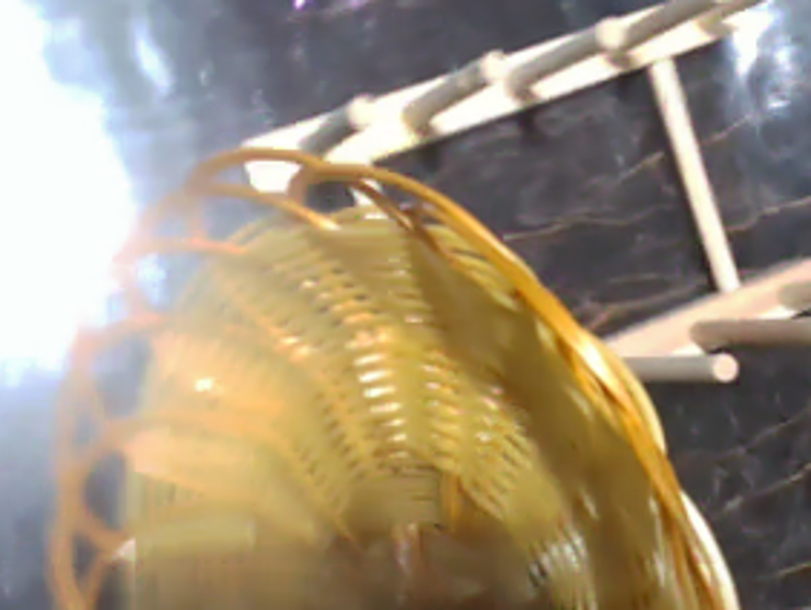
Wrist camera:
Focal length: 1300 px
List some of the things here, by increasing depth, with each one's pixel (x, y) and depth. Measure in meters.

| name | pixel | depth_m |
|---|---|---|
| metal rod | [605, 38] | 0.421 |
| metal rod | [421, 110] | 0.454 |
| metal rod | [358, 113] | 0.472 |
| metal rod | [685, 148] | 0.533 |

